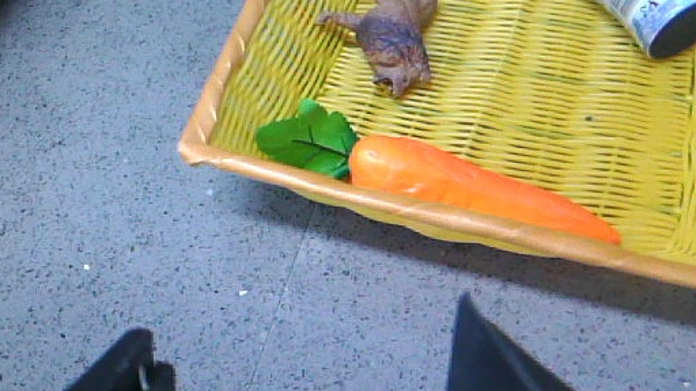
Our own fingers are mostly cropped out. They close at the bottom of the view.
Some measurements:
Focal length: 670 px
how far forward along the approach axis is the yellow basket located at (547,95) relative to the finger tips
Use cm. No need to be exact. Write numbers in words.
Thirty centimetres
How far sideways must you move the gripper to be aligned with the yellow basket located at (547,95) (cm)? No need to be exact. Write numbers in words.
Right fifteen centimetres
